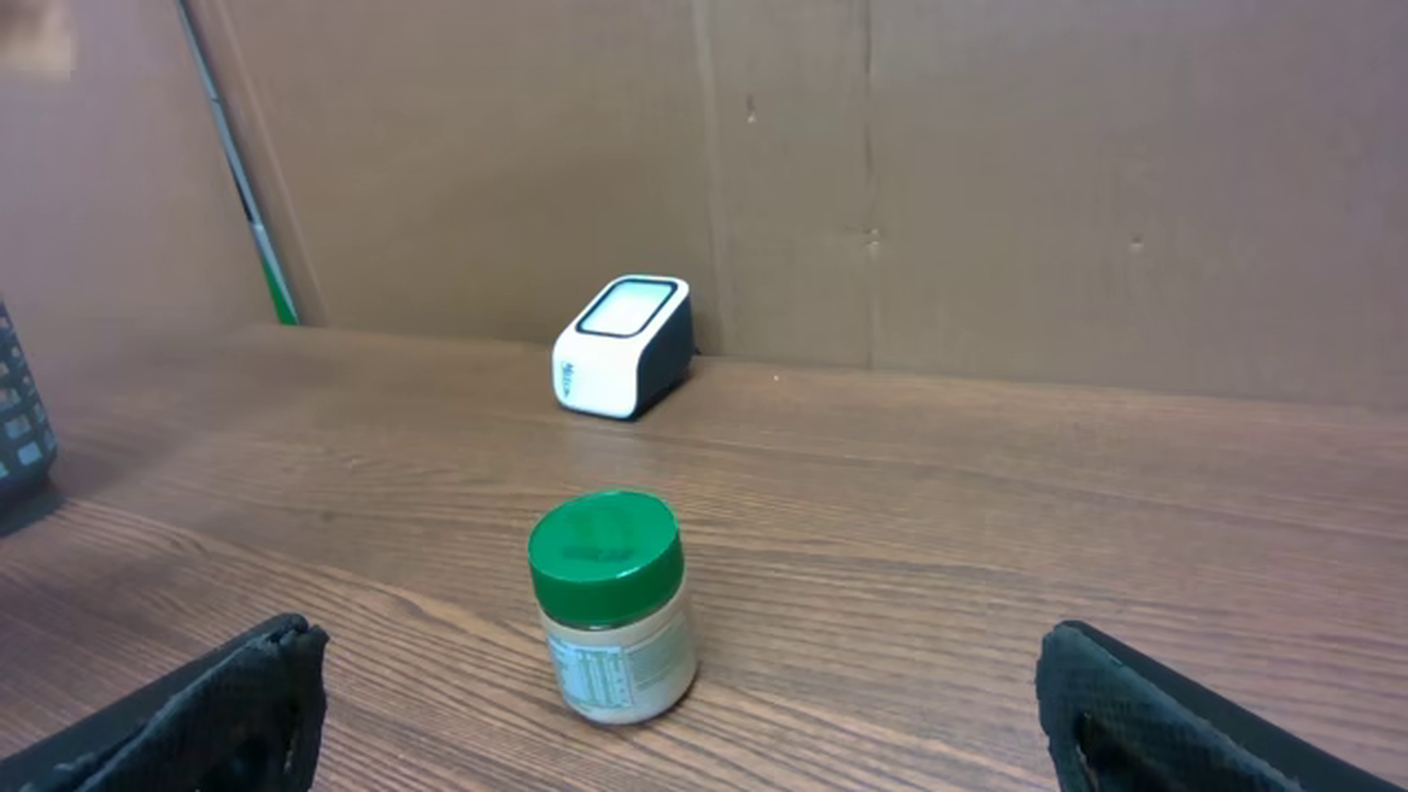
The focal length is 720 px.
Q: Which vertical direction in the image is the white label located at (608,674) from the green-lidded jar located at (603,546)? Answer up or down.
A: Down
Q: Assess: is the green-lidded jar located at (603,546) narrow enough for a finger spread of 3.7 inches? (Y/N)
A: Y
